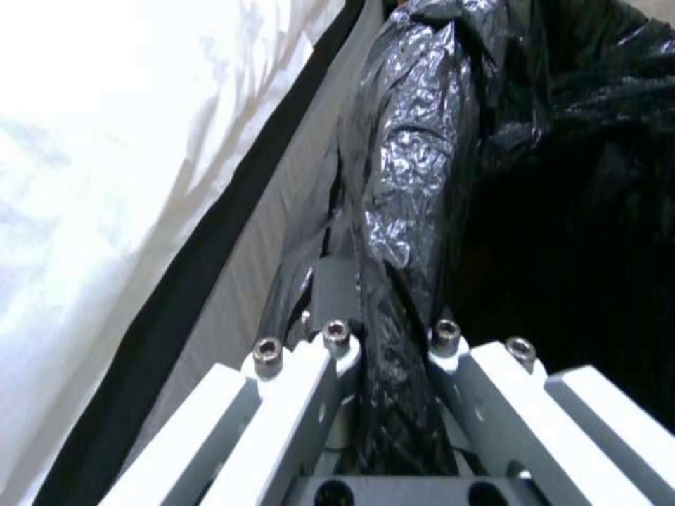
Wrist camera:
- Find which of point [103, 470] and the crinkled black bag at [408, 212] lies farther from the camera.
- Point [103, 470]
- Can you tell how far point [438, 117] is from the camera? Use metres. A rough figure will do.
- 0.12 m
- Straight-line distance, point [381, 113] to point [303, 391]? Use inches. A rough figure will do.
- 3 in
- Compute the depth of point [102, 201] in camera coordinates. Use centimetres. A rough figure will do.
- 27 cm
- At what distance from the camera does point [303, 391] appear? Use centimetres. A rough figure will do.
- 8 cm
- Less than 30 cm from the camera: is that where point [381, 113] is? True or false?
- True
